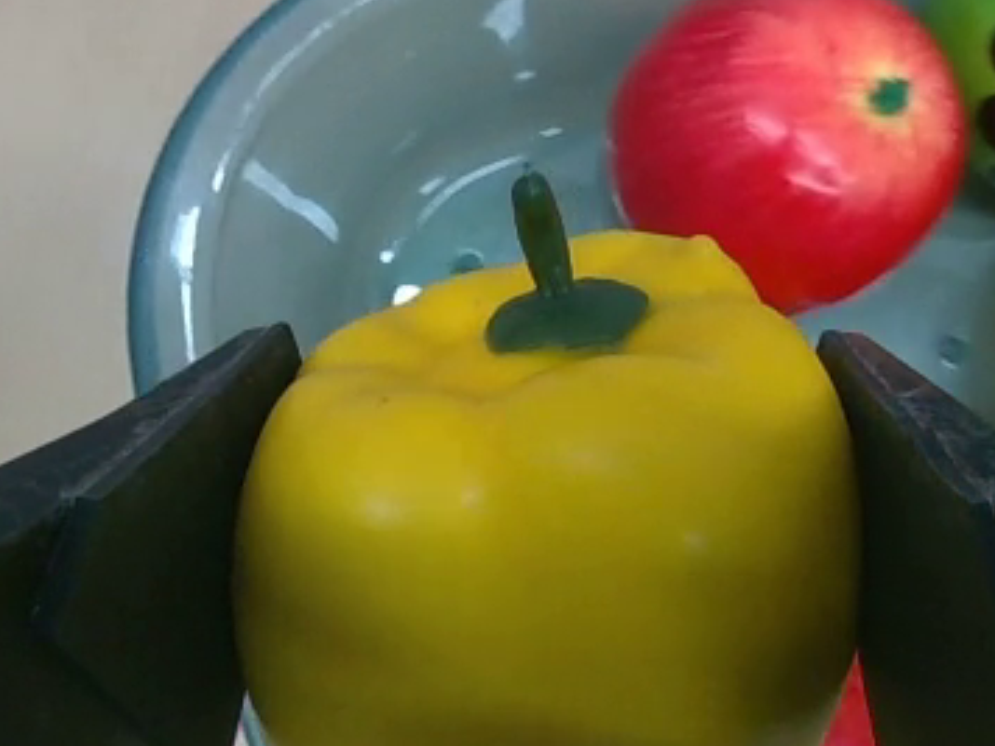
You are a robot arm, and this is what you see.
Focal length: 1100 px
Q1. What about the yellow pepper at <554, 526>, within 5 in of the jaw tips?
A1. yes

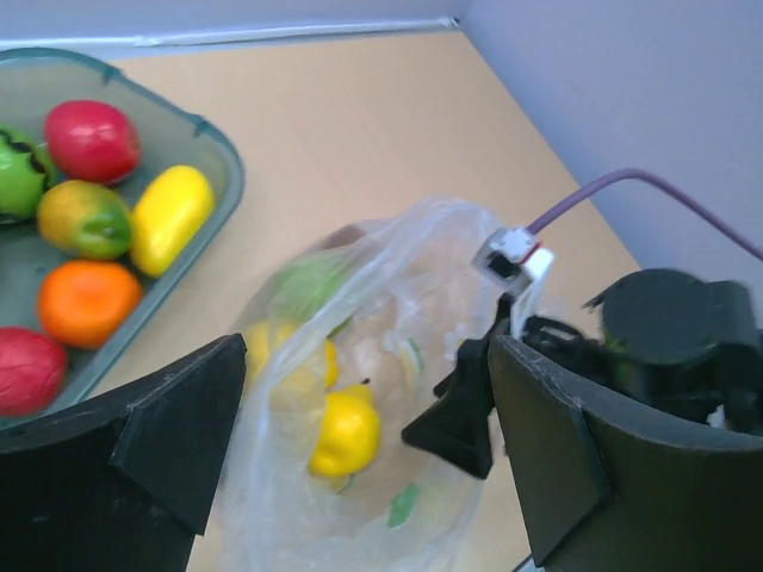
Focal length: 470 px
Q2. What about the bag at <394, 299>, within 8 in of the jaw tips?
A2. no

